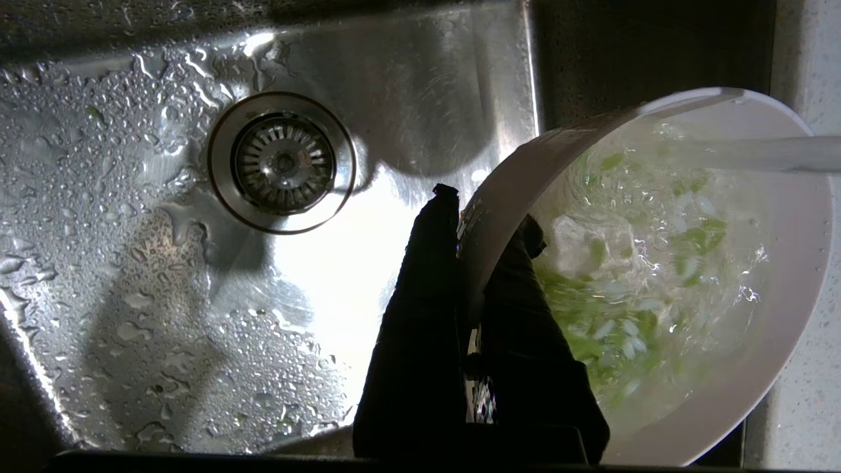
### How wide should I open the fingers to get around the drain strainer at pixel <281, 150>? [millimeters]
115 millimeters wide.

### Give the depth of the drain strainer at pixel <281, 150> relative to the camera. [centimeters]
Approximately 35 centimeters.

